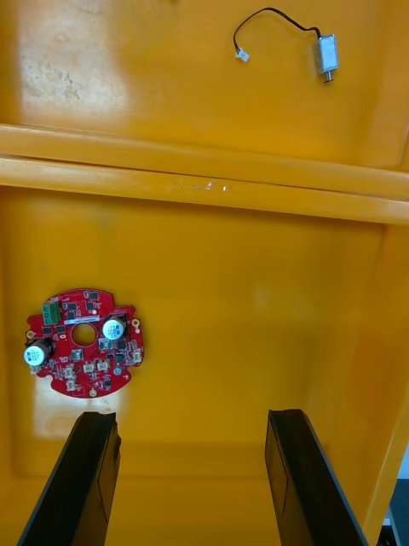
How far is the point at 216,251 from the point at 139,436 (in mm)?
188

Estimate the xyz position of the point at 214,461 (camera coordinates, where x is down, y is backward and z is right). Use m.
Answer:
(0.190, -0.322, 0.017)

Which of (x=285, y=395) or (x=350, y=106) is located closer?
(x=350, y=106)

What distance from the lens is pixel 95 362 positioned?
269 millimetres

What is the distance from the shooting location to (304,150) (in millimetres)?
249

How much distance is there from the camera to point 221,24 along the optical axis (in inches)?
8.74

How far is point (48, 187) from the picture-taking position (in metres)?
0.18

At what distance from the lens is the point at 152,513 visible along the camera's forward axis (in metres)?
0.29

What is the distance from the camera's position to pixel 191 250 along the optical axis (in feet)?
0.86

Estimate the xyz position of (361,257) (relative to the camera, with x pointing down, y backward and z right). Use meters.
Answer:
(-0.006, -0.276, 0.137)

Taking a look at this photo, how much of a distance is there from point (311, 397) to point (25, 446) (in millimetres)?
267

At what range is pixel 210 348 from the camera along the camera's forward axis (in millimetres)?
288

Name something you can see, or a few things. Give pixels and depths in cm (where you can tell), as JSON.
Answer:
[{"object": "thin black cable", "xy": [283, 15]}, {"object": "yellow bin", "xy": [246, 290], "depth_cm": 27.6}, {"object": "round red circuit board", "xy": [83, 344], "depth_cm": 27.0}]

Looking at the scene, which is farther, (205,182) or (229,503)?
(229,503)

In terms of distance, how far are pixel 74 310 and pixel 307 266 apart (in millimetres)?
190

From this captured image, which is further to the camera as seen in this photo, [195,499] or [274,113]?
[195,499]

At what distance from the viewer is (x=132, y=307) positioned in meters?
0.27

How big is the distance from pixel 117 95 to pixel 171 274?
13.5 centimetres
